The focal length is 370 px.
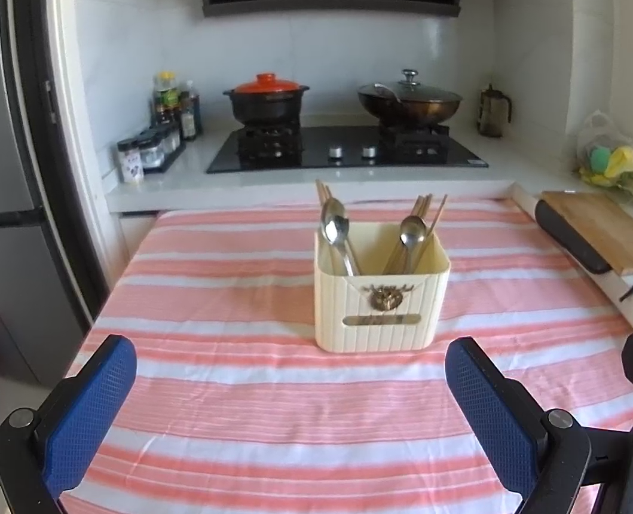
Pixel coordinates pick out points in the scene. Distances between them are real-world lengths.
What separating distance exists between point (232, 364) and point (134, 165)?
2.043ft

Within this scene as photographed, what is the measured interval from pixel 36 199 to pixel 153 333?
0.578 metres

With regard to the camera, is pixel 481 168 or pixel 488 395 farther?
pixel 481 168

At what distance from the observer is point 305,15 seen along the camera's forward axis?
42.41 inches

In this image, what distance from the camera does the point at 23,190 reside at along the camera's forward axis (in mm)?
701

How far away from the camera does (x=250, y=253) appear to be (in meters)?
0.663

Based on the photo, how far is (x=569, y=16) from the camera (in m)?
0.678

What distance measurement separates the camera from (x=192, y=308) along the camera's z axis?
534mm

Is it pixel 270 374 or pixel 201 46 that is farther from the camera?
pixel 201 46

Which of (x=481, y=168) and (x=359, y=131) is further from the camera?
(x=359, y=131)

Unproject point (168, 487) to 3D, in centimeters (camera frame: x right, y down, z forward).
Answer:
(-14.3, 23.7, 29.9)

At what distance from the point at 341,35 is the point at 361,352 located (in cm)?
110.7

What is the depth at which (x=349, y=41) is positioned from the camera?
113.5 centimetres

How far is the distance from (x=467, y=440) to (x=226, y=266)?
469 millimetres

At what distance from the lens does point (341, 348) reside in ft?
1.519

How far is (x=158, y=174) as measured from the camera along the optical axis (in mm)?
892

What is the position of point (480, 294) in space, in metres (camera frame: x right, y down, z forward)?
(0.263, 0.062, 0.549)

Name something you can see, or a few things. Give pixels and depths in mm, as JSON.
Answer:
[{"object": "striped table", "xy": [269, 436], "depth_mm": 363}]
